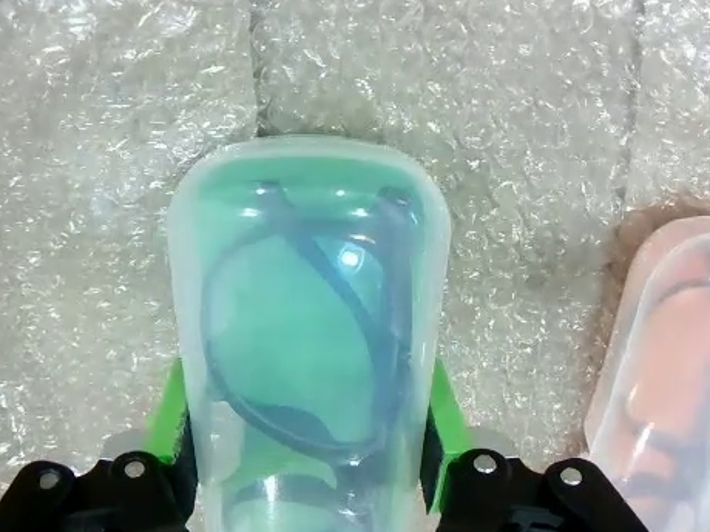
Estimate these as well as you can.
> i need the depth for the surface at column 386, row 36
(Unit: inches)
4.6 inches
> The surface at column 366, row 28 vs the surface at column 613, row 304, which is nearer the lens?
the surface at column 366, row 28
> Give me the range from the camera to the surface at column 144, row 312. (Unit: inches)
6.0 inches
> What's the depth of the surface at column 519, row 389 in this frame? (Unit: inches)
6.2 inches
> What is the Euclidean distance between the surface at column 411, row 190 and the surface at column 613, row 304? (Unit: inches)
2.9 inches
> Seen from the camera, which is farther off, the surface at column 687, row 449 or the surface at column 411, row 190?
the surface at column 687, row 449
